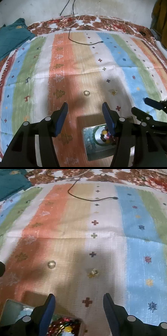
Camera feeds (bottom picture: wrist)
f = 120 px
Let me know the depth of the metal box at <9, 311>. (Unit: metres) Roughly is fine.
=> 0.16 metres
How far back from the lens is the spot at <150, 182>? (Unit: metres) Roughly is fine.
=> 0.55 metres
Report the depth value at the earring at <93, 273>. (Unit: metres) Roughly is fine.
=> 0.25 metres
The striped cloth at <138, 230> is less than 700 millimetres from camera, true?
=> yep
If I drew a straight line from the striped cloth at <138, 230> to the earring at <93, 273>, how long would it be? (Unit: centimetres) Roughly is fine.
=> 19 centimetres
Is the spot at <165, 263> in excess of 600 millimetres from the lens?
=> nope
